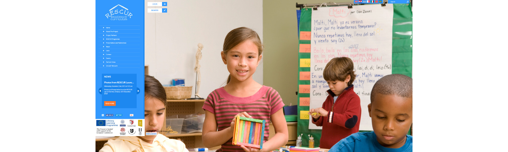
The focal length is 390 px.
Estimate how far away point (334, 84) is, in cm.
289.8
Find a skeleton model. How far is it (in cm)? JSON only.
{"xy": [197, 69], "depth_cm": 267.4}
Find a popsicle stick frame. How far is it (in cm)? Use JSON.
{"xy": [249, 132], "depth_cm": 161.0}
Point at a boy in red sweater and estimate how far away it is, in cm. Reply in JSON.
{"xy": [338, 103], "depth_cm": 276.1}
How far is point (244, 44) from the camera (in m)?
1.690
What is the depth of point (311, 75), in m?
3.865
